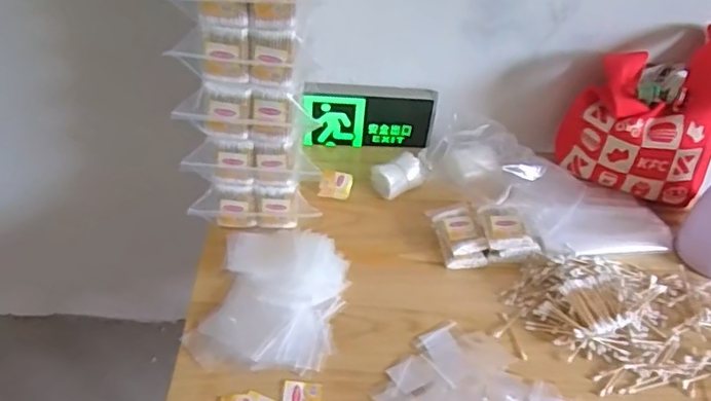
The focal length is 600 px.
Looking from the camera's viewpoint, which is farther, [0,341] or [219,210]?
[0,341]

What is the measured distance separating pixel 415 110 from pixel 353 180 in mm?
161

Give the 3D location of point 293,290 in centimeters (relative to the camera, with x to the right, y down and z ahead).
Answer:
(-7.7, 11.2, 74.7)

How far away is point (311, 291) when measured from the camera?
752 millimetres

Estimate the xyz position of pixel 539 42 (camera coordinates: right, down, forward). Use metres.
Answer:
(0.288, -0.246, 0.937)

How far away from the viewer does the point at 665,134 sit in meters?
0.87

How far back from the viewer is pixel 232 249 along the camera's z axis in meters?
0.80

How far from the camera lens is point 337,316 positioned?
75.6 cm

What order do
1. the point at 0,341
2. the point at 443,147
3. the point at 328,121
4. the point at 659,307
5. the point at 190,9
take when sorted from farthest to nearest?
the point at 0,341 > the point at 328,121 > the point at 443,147 > the point at 659,307 > the point at 190,9

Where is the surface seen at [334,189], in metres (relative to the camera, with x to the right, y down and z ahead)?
(-0.033, -0.017, 0.933)

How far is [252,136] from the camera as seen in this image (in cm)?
78.5

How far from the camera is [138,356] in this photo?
1.29m

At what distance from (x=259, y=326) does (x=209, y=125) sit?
10.40 inches

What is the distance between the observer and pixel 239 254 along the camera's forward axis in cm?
79.6

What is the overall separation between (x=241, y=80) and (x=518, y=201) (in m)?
0.42

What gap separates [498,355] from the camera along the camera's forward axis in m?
0.72

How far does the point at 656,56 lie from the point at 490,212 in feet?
1.26

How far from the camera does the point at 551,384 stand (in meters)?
0.70

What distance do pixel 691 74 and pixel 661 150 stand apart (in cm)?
12.7

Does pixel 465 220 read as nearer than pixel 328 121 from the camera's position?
Yes

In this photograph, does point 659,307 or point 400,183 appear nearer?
point 659,307

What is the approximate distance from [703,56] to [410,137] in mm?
451

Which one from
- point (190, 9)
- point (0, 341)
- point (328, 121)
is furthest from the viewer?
point (0, 341)
